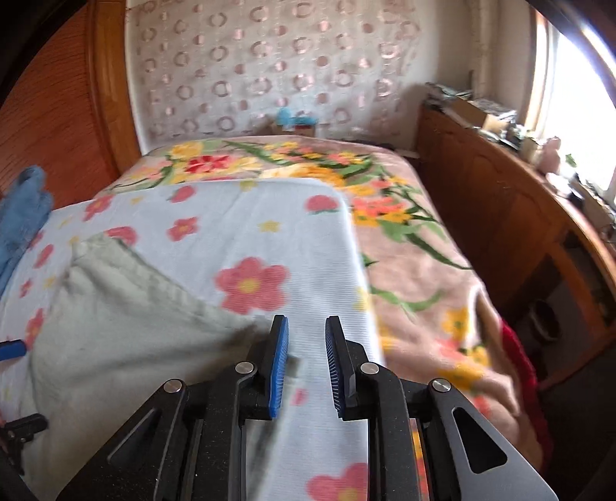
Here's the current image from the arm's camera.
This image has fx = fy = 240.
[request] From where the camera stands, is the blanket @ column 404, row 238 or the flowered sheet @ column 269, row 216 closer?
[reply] the flowered sheet
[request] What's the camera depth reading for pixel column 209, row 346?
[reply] 15.3 centimeters
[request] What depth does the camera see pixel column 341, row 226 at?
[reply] 24.5 centimeters
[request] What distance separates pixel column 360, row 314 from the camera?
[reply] 17.5 centimeters
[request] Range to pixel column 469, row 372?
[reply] 32.7 centimeters
